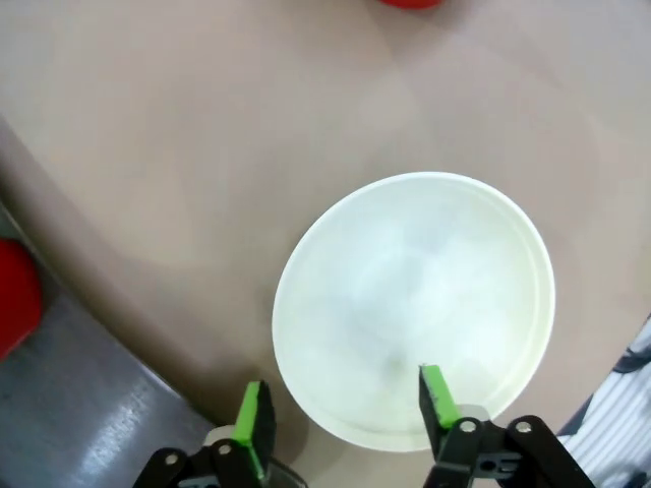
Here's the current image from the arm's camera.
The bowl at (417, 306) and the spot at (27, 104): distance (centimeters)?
Looks like 20.7 centimeters.
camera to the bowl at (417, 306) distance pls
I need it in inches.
That's 5.6 inches.
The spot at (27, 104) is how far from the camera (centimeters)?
The camera is 13.2 centimeters from the spot at (27, 104).
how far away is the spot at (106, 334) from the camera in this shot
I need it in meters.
I'd say 0.148 meters.
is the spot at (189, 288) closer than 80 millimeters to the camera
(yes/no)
No
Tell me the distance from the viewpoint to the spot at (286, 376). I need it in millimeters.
Somewhere near 125 millimeters.
